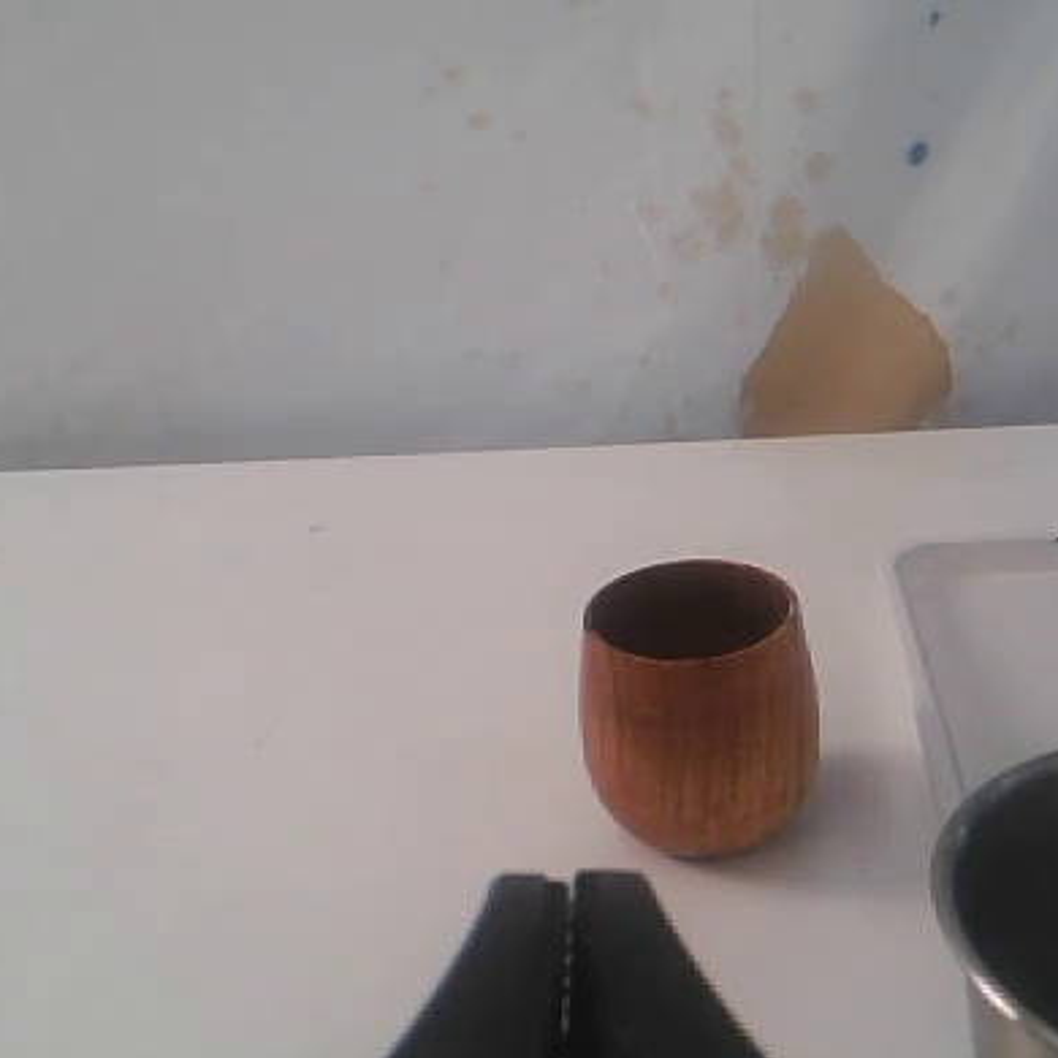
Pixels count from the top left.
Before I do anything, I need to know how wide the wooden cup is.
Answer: 71 mm wide.
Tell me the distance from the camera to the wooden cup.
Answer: I'd estimate 379 mm.
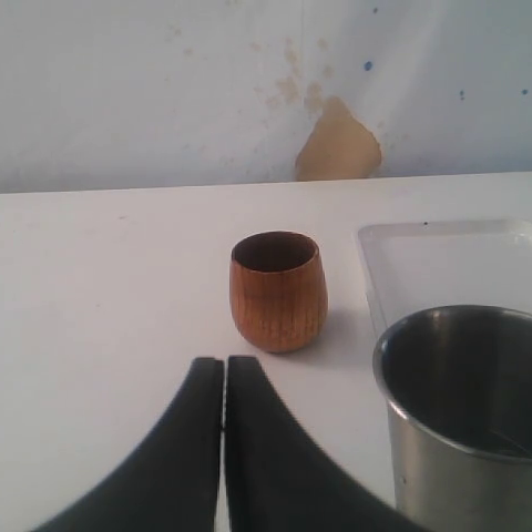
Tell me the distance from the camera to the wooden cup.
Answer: I'd estimate 379 mm.
